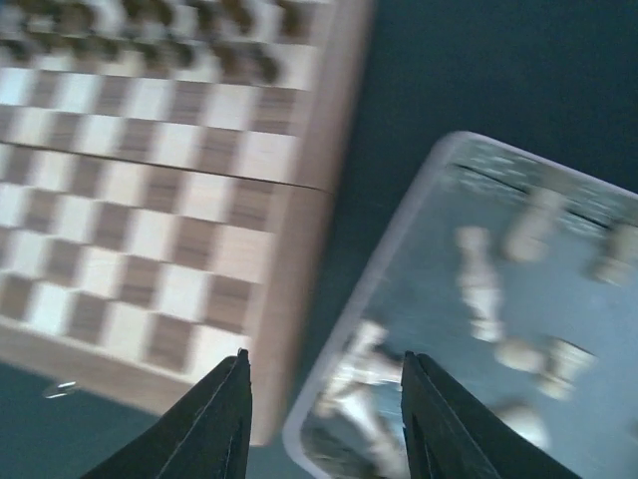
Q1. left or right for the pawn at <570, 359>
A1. To reach the pawn at <570, 359>, the hand has to go right.

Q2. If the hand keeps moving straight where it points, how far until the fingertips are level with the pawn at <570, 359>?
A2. The forward distance from the fingertips along the gripper's pointing direction to the pawn at <570, 359> is 78 mm.

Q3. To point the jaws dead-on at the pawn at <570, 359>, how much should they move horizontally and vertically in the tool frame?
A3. To line the gripper up with the pawn at <570, 359> in its own frame, it should move 124 mm to the right and 66 mm down.

